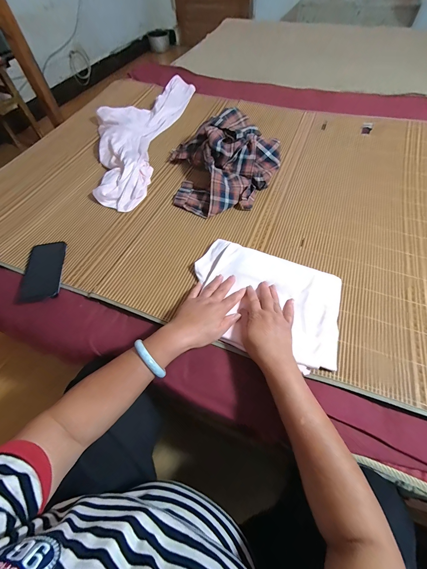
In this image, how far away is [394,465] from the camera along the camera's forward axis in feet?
1.24

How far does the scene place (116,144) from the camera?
0.77m

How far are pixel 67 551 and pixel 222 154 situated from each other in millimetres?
769

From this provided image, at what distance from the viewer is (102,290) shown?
1.748 ft

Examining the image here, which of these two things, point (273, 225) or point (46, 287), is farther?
point (273, 225)

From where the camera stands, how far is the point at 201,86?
1.07m

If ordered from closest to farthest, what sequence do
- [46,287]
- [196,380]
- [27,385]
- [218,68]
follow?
[196,380], [46,287], [27,385], [218,68]

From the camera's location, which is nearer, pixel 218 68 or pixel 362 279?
pixel 362 279

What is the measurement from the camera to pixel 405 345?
0.46m

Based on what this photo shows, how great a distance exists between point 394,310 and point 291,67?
61.04 inches

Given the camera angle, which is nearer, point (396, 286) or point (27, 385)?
point (396, 286)

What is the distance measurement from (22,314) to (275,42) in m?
1.90

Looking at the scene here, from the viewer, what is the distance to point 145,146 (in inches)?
32.39

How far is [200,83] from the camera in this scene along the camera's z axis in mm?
1060

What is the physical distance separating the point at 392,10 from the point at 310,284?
2.40m

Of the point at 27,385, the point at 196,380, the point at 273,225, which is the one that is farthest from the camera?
the point at 27,385

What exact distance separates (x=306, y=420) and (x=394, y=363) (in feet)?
0.76

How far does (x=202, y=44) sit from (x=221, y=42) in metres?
0.11

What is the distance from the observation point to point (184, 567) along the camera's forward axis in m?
0.23

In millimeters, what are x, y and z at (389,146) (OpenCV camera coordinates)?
(577, -452, 807)

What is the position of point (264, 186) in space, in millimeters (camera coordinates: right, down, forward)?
(143, -277, 698)

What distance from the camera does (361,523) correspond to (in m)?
0.26

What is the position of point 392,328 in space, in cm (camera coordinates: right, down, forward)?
(34.9, 8.6, 48.1)
